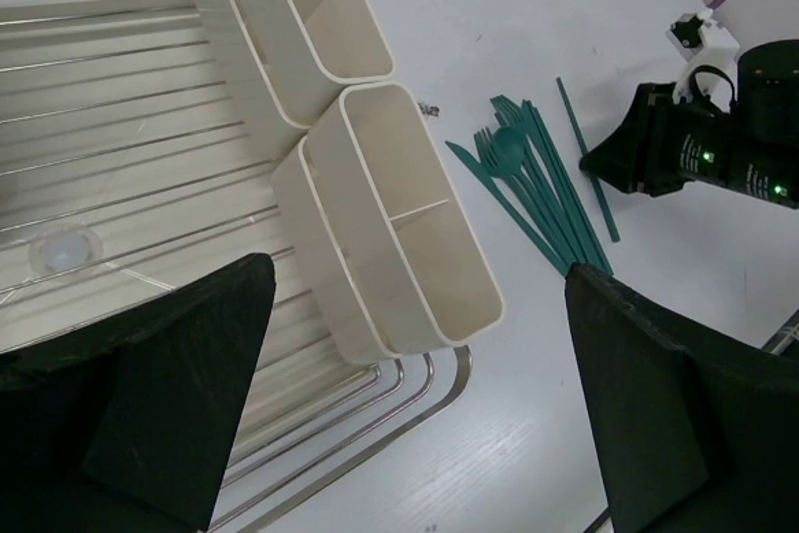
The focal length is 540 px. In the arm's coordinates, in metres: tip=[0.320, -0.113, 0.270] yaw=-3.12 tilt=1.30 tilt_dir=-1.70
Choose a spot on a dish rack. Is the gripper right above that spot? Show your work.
Dish rack: at (134, 180)
Where the gripper would land: (253, 358)
Error right in the image ≈ -0.090 m
Error up in the image ≈ 0.105 m
Image right, in the arm's axes = (cos(yaw), sin(yaw)) = (cos(-3.12), sin(-3.12)) = (-1.000, -0.022)
Image up, in the arm's axes = (-sin(yaw), cos(yaw)) = (0.022, -1.000)
Move = error right · image right + error up · image up = -0.090 · (-1.000, -0.022) + 0.105 · (0.022, -1.000) = (0.092, -0.103) m
Target = tip + move = (0.320, -0.113) + (0.092, -0.103) = (0.412, -0.216) m
Length of the move = √(0.092² + (-0.103)²) = 0.138 m
Lined up (within 0.02 m)? 0.138 ≥ 0.02, so no
